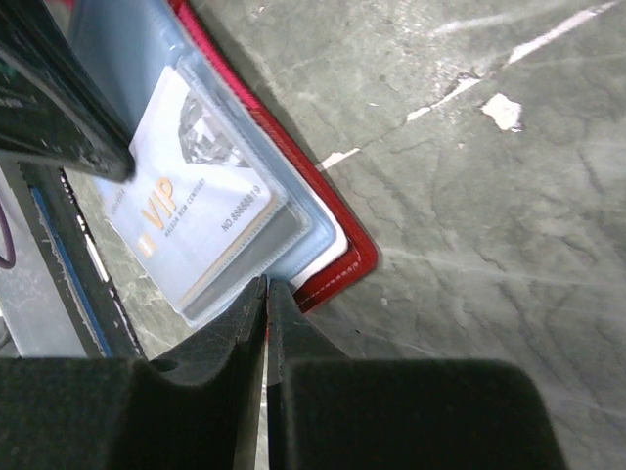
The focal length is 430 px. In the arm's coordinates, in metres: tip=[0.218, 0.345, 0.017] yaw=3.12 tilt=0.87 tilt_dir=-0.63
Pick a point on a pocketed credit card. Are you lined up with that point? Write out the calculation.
Pocketed credit card: at (195, 211)
Where the gripper would land if lowered vertically: (281, 279)
Error right in the picture ≈ -0.032 m
Error up in the picture ≈ 0.021 m
Picture right, in the arm's axes = (cos(yaw), sin(yaw)) = (cos(3.12), sin(3.12)) = (-1.000, 0.022)
Picture up, in the arm's axes = (-sin(yaw), cos(yaw)) = (-0.022, -1.000)
Move = error right * picture right + error up * picture up = -0.032 * (-1.000, 0.022) + 0.021 * (-0.022, -1.000) = (0.032, -0.022) m
New position = tip + move = (0.218, 0.345) + (0.032, -0.022) = (0.250, 0.323) m
Distance to move = sqrt(0.032^2 + (-0.022)^2) = 0.039 m
Lined up (within 0.02 m)? 0.039 >= 0.02, so no
